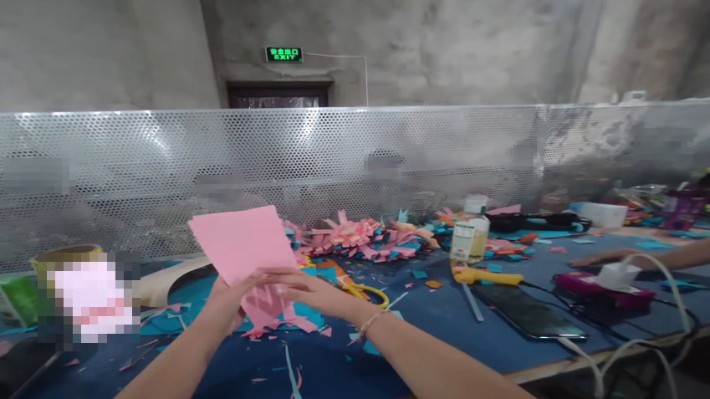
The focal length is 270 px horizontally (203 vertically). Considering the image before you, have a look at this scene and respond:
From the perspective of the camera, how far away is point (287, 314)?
0.40m

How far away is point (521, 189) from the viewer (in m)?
1.14

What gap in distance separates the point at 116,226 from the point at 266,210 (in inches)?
39.05

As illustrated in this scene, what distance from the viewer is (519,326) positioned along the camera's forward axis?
1.333 feet

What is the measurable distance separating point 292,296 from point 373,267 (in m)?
0.34

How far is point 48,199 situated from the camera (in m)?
0.91

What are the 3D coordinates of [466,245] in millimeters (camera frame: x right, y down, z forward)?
(241, 139, 651)

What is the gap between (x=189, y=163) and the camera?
1129mm

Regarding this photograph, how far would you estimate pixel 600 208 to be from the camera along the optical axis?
1001 mm

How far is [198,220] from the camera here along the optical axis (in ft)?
1.06

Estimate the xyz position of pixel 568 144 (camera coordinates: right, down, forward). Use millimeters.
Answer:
(684, -223, 1092)

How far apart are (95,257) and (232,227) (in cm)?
22.3

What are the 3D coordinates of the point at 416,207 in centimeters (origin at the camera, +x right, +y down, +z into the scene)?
(20.0, 4.4, 98.4)

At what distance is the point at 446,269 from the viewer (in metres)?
0.61

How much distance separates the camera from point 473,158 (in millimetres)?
1150

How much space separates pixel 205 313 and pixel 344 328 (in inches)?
8.12
